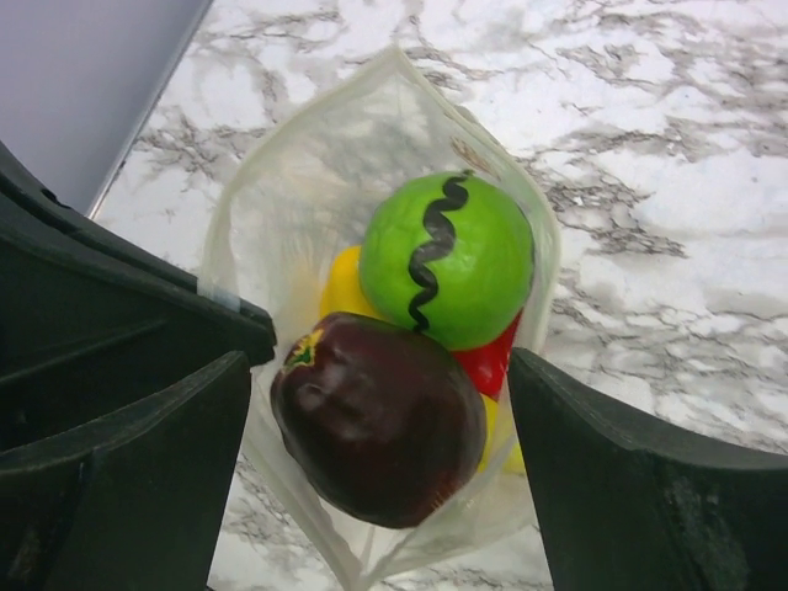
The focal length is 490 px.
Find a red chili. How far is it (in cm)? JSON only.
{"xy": [485, 363], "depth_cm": 21.7}
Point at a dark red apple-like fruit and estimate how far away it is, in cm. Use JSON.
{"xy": [378, 413], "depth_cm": 15.4}
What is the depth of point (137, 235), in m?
0.491
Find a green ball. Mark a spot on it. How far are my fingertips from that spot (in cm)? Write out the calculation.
Where the fingertips would meet: pixel (377, 362), depth: about 14.9 cm
Green ball: pixel (447, 249), depth: about 18.7 cm
Ahead = object depth - fingertip depth = 18.7 - 14.9 = 3.8 cm
Right of the fingertips: about 2.5 cm
Down from the fingertips: about -3.8 cm
Total distance = sqrt(ahead^2 + right^2 + down^2) = sqrt(3.8^2 + 2.5^2 + (-3.8)^2) = 5.9 cm
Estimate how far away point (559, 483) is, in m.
0.104
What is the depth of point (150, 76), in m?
0.574
